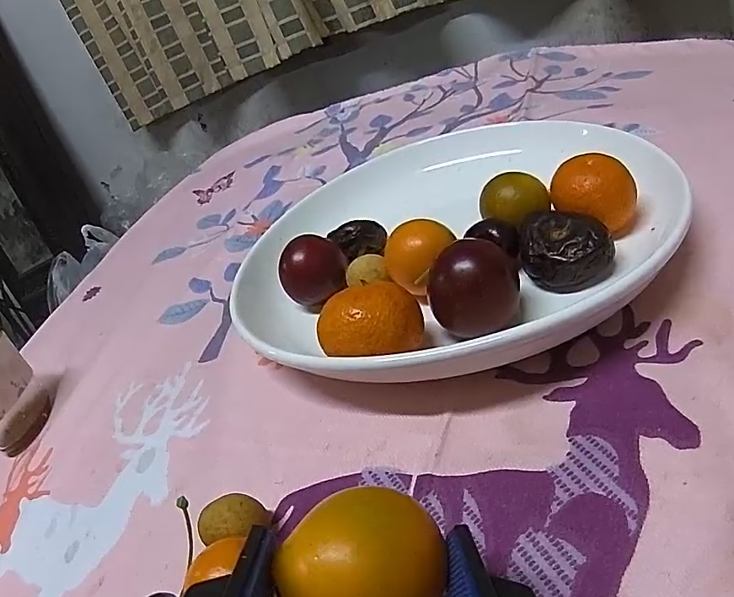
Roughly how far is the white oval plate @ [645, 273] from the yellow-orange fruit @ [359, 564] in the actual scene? around 145 millimetres
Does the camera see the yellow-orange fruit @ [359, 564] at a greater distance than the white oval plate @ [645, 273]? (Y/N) N
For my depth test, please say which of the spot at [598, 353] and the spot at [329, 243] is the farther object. the spot at [329, 243]
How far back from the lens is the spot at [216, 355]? around 306 millimetres
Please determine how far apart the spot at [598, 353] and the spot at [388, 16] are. around 890 millimetres
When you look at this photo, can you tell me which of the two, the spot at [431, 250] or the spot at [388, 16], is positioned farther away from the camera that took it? the spot at [388, 16]
